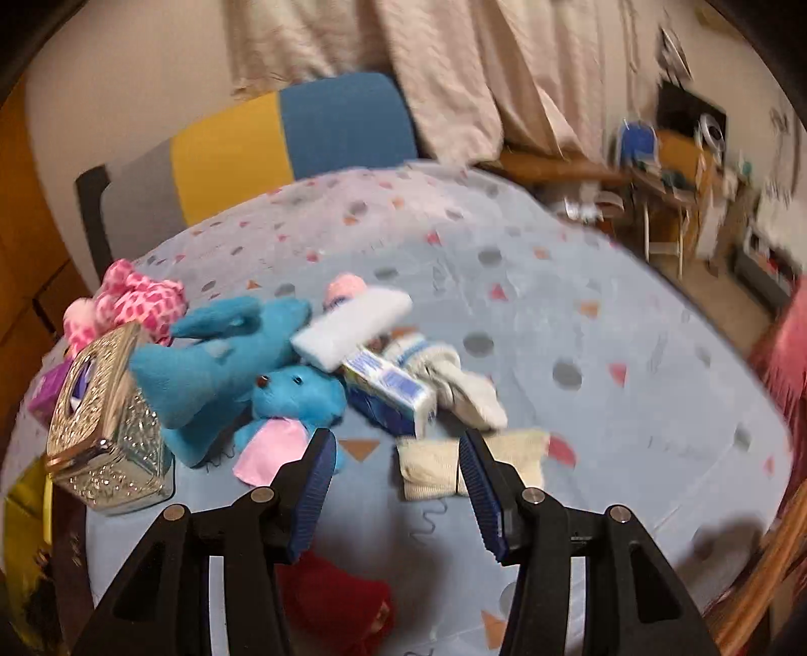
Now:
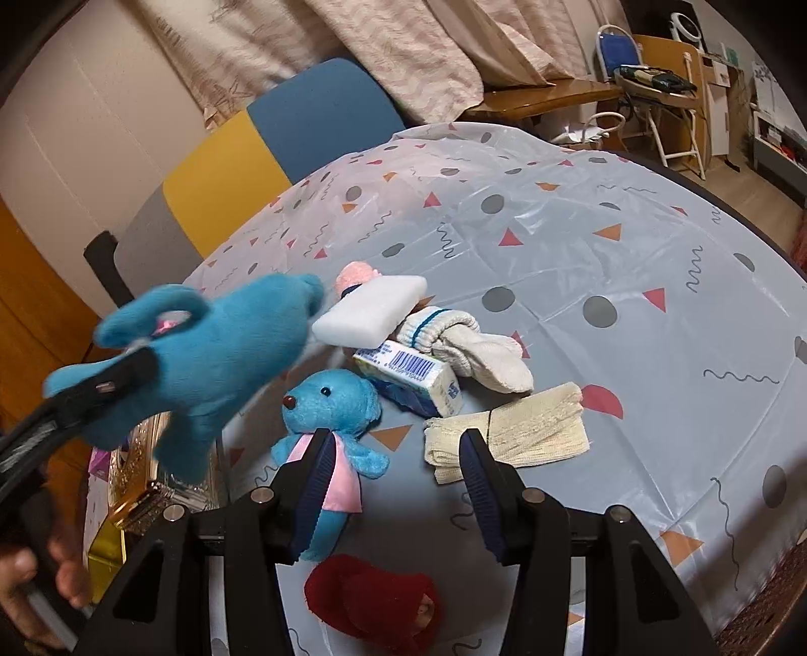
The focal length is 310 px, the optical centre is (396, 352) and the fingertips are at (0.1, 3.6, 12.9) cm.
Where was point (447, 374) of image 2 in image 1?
[432, 400]
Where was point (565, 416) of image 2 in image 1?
[533, 455]
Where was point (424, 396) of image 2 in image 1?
[408, 417]
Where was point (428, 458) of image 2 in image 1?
[404, 472]
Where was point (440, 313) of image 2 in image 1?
[429, 343]
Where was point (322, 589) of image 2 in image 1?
[282, 582]
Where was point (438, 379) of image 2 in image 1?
[424, 403]
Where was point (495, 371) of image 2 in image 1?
[478, 406]
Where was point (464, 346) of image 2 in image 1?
[451, 379]
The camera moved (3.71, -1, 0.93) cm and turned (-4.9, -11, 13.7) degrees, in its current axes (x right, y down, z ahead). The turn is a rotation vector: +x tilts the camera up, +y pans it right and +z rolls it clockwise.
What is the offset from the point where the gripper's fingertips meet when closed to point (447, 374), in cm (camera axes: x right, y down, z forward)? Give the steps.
Match in image 1: (432, 400)
Lens distortion: small
Corrected for the turn = (432, 400) rotated by (4.9, 11, -13.7) degrees = (501, 357)
Disparity in x = 501 - 447 = 54 px
Pixels from centre = 501 - 396 = 105 px
Depth = (focal length * move right - pixels from centre * move ahead) / disparity = (310 * 3.71 - 105 * 0.93) / 54 = (1150.1 - 97.65) / 54 = 1052.45 / 54 = 19.5 cm
Right of the camera = (x - centre x) * depth / focal length = (447 - 396) * 19.5 / 310 = 3.2 cm
Down from the camera = (y - centre y) * depth / focal length = (374 - 352) * 19.5 / 310 = 1.4 cm
Offset = (right, down, depth) - fingertips = (3.2, 1.4, 19.5) - (0.1, 3.6, 12.9) = (3.1, -2.2, 6.6) cm
If I closed now, would that point be between the fingertips? no
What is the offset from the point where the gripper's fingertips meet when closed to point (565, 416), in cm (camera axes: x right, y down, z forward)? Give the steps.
Match in image 1: (533, 455)
Lens distortion: large, but it has little effect on this depth
Corrected for the turn = (533, 455) rotated by (4.9, 11, -13.7) degrees = (628, 391)
Disparity in x = 628 - 565 = 63 px
Pixels from centre = 628 - 396 = 232 px
Depth = (focal length * move right - pixels from centre * move ahead) / disparity = (310 * 3.71 - 232 * 0.93) / 63 = (1150.1 - 215.76) / 63 = 934.34 / 63 = 14.8 cm
Right of the camera ~ 9.2 cm
Down from the camera ~ 3.5 cm
Offset = (right, down, depth) - fingertips = (9.2, 3.5, 14.8) - (0.1, 3.6, 12.9) = (9.1, -0.1, 1.9) cm
If I closed now, would that point be between the fingertips? no
